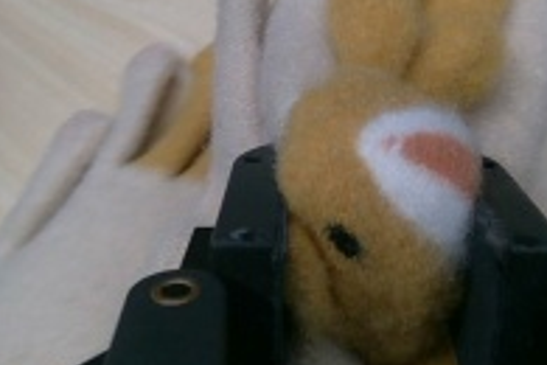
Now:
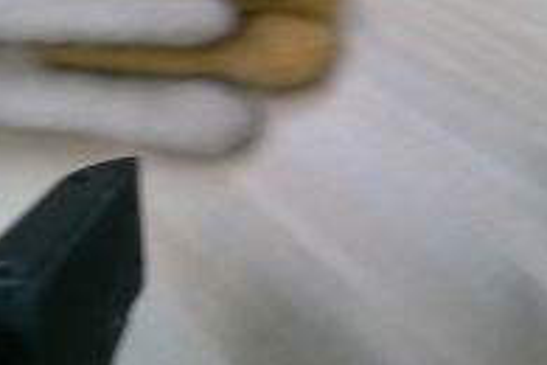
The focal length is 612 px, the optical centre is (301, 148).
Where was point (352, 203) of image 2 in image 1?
out of view
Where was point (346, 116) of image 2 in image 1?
hidden
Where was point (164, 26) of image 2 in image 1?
hidden
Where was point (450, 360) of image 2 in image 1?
out of view
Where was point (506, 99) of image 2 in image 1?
hidden
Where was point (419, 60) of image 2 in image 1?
hidden
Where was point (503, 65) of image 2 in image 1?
hidden
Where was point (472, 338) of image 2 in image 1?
out of view
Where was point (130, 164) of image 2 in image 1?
on the gripper
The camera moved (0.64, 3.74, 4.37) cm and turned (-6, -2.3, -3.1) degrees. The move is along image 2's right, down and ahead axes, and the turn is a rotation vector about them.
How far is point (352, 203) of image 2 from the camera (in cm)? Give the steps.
In image 1: out of view, so can't triangulate
Depth by eye ≈ 13.0 cm
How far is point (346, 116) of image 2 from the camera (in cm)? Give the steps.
In image 1: hidden, so can't triangulate
Depth by eye ≈ 13.9 cm
